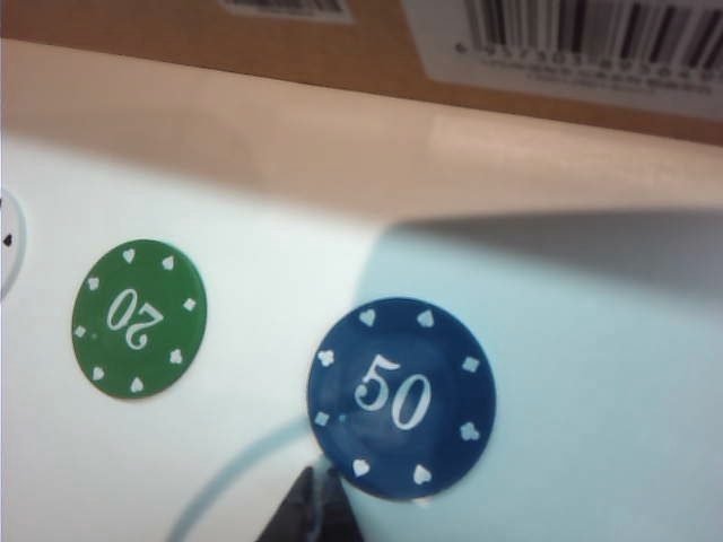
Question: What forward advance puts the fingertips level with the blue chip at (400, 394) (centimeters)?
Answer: Close to 1.3 cm.

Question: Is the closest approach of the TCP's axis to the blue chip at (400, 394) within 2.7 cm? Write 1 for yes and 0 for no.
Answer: 1

